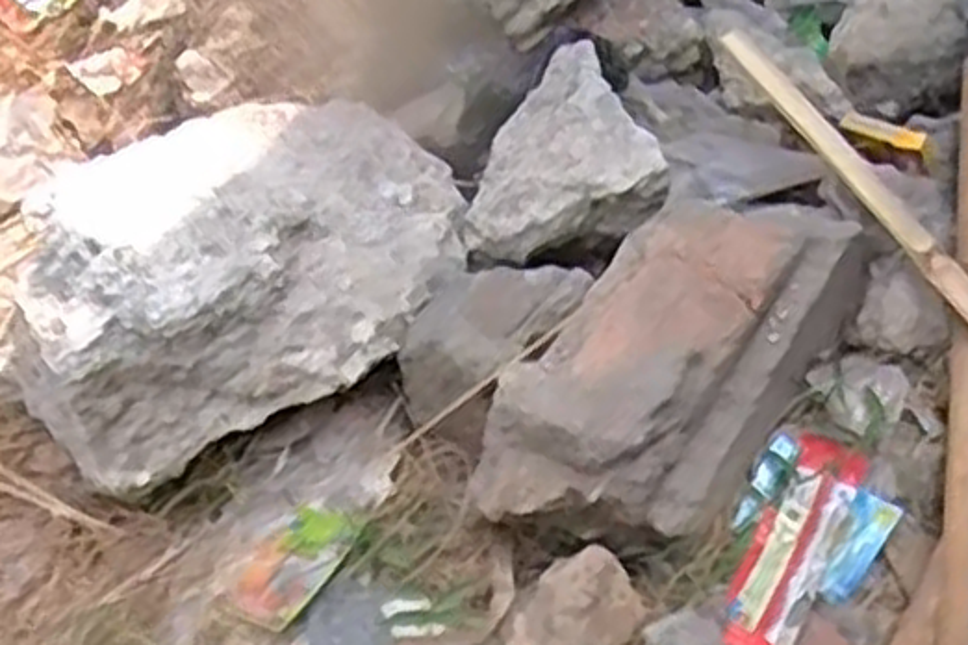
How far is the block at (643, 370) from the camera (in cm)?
91.5
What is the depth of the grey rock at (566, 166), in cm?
104.4
